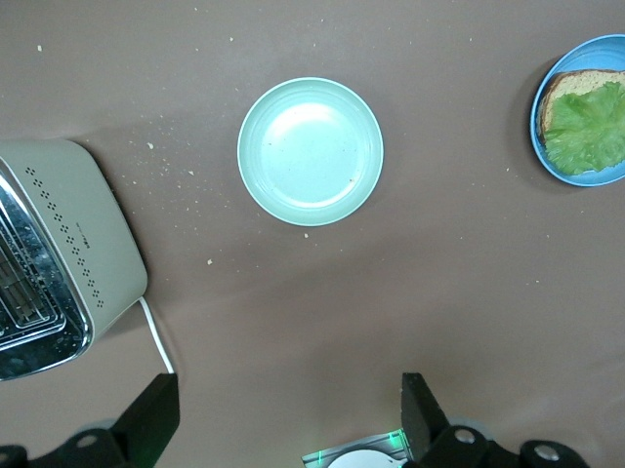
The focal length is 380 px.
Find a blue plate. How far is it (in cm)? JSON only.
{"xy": [311, 148], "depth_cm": 52.7}
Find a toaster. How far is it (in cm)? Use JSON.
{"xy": [72, 270], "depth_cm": 39.6}
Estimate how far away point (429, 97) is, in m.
0.520
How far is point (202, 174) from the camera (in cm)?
53.5
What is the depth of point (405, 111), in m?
0.523
